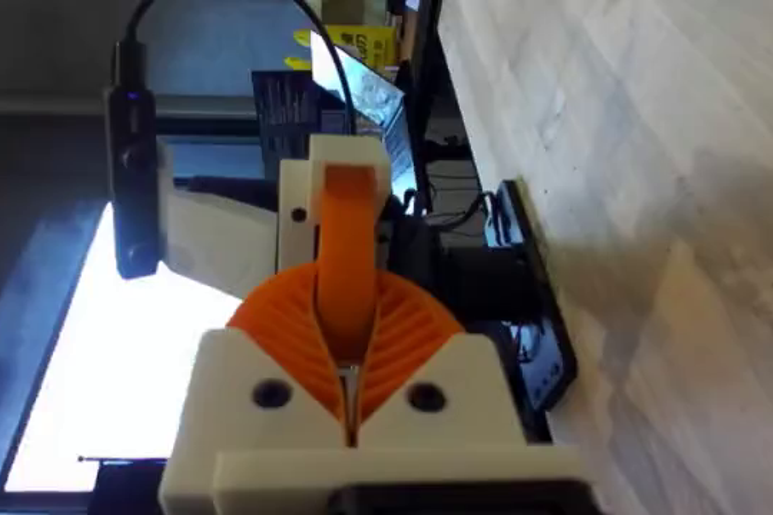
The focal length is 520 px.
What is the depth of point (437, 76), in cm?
130.6
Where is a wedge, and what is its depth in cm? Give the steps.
Position in the image: (349, 228)
Endpoints: (317, 264), (376, 265)
Span in pixels = √((376 - 317)² + (265 - 264)²) = 59 px
Actual span ≈ 1.7 cm
Distance from the camera = focal length · actual span / span in pixels = 520 · 1.7 / 59 = 15.0 cm
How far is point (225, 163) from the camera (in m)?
3.572
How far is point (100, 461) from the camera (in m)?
2.014
